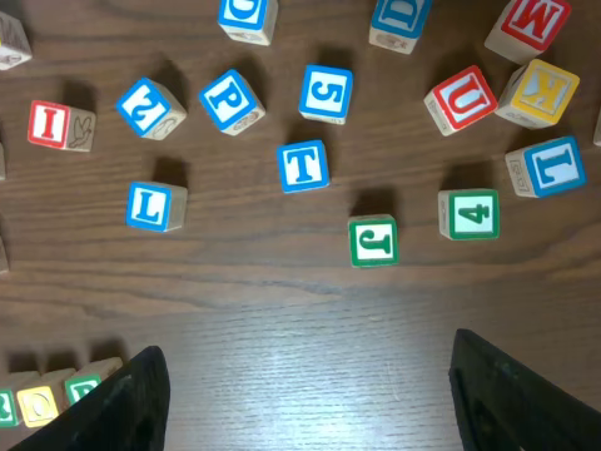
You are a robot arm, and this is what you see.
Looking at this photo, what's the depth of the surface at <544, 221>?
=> The depth of the surface at <544, 221> is 10.9 inches.
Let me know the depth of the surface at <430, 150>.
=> In camera coordinates, the surface at <430, 150> has a depth of 11.0 inches.
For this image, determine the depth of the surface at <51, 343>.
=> The range from the camera to the surface at <51, 343> is 13.0 inches.
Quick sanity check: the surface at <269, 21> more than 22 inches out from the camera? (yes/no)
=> No.
